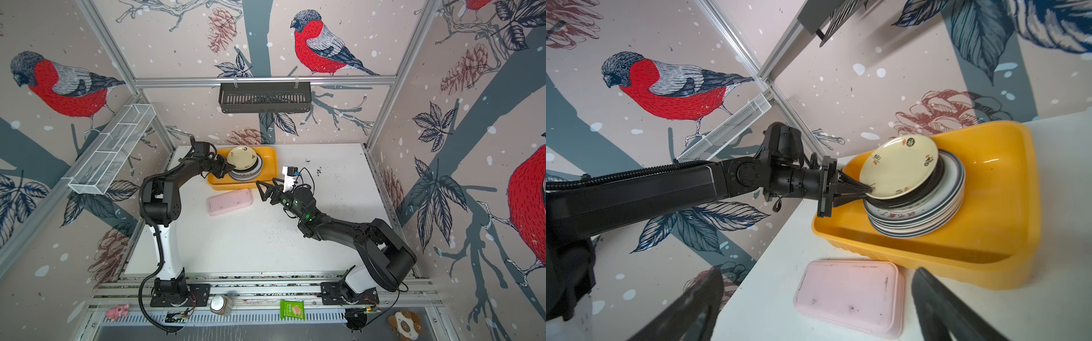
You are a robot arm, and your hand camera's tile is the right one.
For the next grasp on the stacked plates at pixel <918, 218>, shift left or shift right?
That's right.
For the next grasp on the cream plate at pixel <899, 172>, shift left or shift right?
That's right.
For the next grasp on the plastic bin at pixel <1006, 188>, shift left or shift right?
That's right.
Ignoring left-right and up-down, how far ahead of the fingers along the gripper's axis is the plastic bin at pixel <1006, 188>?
The plastic bin at pixel <1006, 188> is 0.182 metres ahead.
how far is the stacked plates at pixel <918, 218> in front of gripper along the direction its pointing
0.164 metres.
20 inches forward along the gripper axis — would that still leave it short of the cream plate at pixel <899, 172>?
No
